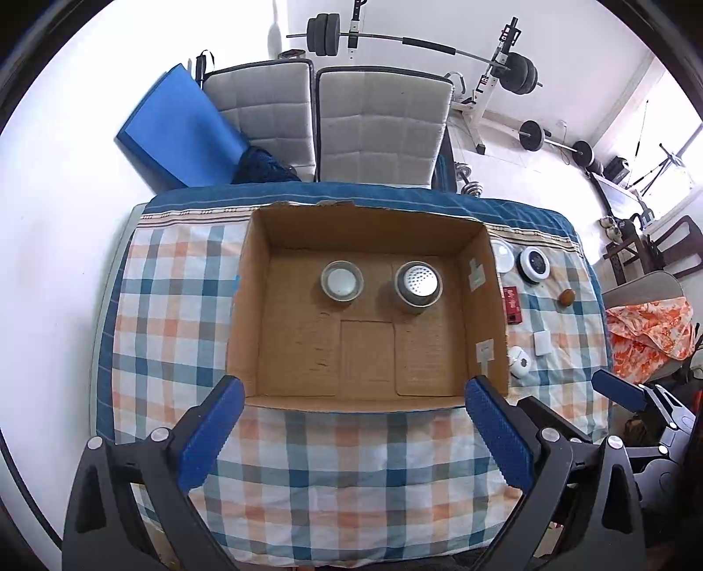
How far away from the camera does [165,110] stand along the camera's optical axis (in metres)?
0.426

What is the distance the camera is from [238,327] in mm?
291

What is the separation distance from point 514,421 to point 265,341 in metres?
0.349

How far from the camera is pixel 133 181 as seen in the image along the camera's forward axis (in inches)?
17.89

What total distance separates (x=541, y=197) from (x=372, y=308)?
188.6cm

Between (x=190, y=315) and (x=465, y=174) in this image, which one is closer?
(x=190, y=315)

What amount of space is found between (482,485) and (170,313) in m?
0.578

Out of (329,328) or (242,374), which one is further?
(329,328)

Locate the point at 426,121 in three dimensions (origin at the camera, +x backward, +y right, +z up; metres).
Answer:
(-0.640, 0.219, 0.514)

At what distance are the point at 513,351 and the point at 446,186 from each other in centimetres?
115.8

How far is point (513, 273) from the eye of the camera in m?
0.440

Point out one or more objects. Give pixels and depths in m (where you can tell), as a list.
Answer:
- pale lid [341,281]: 0.386 m
- blue mat [179,127]: 0.495 m
- weight rack [505,56]
- open cardboard box [259,272]: 0.368 m

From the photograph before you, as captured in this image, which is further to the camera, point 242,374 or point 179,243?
point 179,243

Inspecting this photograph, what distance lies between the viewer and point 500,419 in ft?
0.255

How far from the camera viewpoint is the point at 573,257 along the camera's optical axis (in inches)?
17.19

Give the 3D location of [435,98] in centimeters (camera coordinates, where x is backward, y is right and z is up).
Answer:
(-56.9, 23.3, 55.2)

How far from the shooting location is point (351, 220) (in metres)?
0.356

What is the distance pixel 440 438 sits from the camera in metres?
0.343
